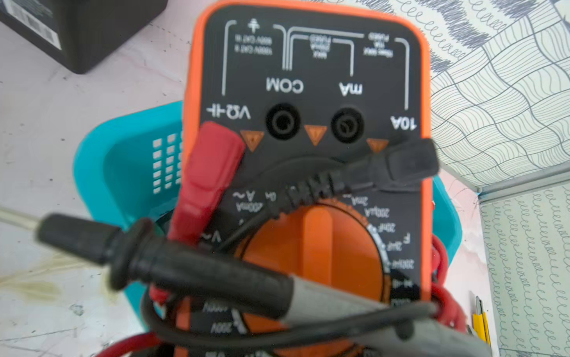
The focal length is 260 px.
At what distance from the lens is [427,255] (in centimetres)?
7.7

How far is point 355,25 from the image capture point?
0.080 m

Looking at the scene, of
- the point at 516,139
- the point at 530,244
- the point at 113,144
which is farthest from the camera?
the point at 530,244

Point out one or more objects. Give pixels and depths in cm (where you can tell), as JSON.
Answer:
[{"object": "orange multimeter", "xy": [312, 90], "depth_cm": 7.7}, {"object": "black probe", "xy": [171, 264]}]

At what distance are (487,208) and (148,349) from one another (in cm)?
83.9

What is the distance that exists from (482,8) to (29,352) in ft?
1.918

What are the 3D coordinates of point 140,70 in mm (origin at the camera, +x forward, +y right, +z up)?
(300, -158, 111)

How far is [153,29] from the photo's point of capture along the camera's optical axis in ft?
1.061

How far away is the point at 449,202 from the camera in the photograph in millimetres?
350

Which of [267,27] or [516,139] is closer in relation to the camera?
[267,27]

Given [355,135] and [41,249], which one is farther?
[41,249]

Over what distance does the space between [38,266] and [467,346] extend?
27.8 cm

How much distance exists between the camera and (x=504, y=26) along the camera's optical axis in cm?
36.2

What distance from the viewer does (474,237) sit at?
1.852 ft

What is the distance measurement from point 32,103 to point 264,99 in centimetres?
27.4

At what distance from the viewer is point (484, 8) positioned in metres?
0.352

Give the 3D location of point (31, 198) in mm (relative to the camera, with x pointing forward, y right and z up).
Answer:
(221, -203, -15)

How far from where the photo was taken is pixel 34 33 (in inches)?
9.30
